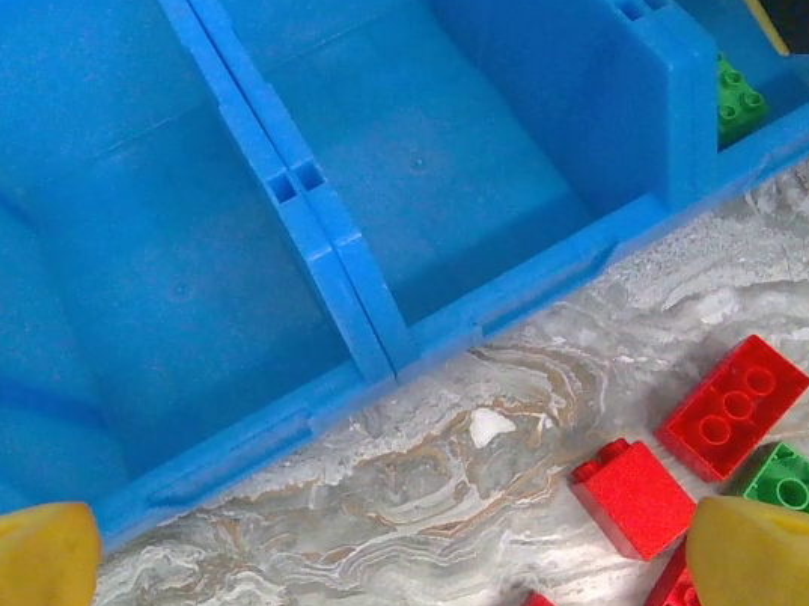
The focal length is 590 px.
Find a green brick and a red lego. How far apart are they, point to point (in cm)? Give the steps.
Green brick: at (790, 483), depth ~ 25.3 cm
Red lego: at (723, 419), depth ~ 26.3 cm
Difference in the image plane ~ 3.4 cm
Depth difference = 26.3 - 25.3 = 1.0 cm
Total distance = sqrt(difference in the image plane**2 + depth difference**2) = sqrt(3.4**2 + 1.0**2) = 3.5 cm
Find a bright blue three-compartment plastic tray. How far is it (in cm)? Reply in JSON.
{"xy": [214, 190], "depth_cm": 34.5}
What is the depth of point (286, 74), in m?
0.368
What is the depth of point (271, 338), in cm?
31.1
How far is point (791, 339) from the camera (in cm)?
29.2
